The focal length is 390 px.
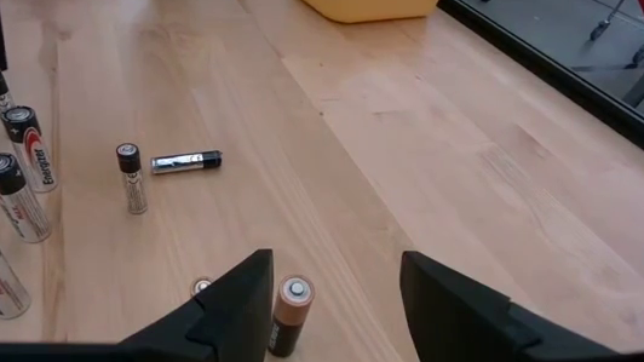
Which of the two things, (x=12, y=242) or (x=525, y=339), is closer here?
(x=525, y=339)

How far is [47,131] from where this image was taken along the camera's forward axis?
24.7 centimetres

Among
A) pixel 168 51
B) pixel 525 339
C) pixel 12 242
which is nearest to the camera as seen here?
pixel 525 339

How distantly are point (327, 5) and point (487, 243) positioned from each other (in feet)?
1.088

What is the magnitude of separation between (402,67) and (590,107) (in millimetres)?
202

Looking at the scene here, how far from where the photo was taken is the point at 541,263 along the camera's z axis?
0.253m

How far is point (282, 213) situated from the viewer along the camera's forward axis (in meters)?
0.238

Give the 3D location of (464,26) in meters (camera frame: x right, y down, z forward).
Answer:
(0.194, -0.212, 0.554)

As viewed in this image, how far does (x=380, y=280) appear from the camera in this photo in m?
0.217

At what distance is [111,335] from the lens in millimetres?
165

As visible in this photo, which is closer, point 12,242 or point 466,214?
point 12,242

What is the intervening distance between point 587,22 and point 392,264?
4.517 m

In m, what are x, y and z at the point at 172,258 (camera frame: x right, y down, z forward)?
(-0.078, 0.040, 0.199)

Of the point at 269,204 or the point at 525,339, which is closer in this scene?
the point at 525,339

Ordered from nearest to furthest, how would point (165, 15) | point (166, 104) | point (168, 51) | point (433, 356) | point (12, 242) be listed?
1. point (433, 356)
2. point (12, 242)
3. point (166, 104)
4. point (168, 51)
5. point (165, 15)

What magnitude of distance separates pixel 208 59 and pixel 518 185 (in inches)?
11.04

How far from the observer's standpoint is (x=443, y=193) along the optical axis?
28.3 centimetres

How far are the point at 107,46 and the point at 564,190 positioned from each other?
1.305 feet

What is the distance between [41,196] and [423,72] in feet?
1.173

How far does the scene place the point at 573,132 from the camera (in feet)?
1.280

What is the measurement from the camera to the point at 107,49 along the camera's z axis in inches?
13.04

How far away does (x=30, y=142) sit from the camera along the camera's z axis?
0.189m

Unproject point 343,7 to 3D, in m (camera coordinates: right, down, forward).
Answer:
(0.023, -0.196, 0.453)
